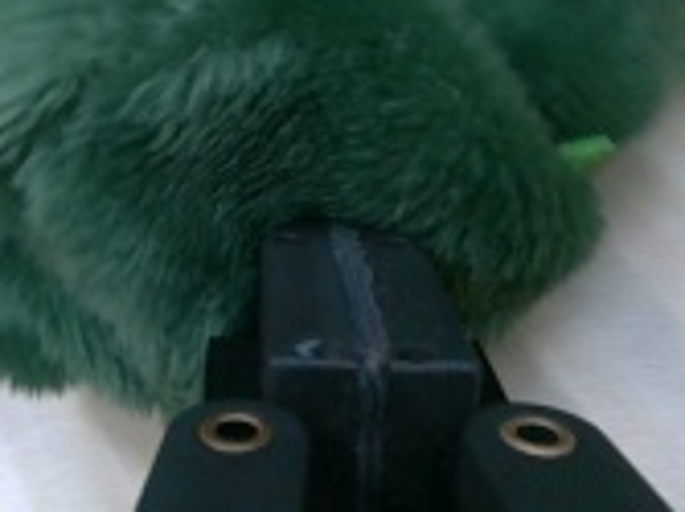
The distance from the camera to pixel [625, 493] comes out to 6.5cm.
The camera depth at pixel [613, 133] is 12.2cm.
Of pixel [449, 464] and pixel [633, 342], the lower depth value goes to pixel [449, 464].
Pixel [346, 149] has a depth from the camera of 9.2cm.
The distance from the camera to pixel [330, 186] is 9.3cm.
Pixel [404, 26] has a depth from the camera of 9.0cm.
